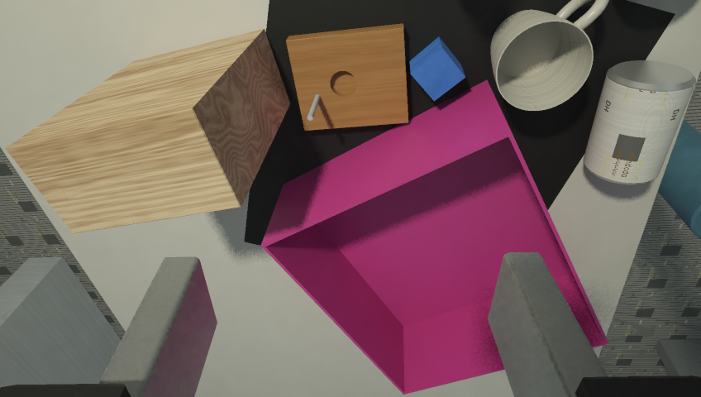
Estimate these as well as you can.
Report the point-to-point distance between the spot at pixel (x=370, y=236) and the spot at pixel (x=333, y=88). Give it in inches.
~9.0 inches
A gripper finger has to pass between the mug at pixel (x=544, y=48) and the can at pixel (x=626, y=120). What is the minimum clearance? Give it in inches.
~1.7 inches
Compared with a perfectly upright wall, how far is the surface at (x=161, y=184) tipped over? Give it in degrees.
~90°
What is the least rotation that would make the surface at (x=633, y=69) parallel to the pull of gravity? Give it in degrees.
~0°
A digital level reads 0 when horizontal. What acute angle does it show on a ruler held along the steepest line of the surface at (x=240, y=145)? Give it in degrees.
~90°
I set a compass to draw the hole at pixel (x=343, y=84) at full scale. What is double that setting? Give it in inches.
~1.2 inches
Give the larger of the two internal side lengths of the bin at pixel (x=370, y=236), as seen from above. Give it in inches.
~12.9 inches
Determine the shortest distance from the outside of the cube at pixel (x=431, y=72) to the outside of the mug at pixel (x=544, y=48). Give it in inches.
~1.0 inches
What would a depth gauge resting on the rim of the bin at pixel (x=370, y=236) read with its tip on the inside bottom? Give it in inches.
~4.7 inches
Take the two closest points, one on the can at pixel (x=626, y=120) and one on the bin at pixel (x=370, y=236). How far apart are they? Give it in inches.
~2.2 inches
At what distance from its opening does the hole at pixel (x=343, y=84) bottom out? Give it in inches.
~0.4 inches
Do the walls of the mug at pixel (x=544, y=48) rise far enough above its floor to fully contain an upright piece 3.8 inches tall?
no
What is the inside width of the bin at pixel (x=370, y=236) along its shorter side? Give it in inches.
~10.9 inches
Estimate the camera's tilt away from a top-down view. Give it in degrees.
~37°
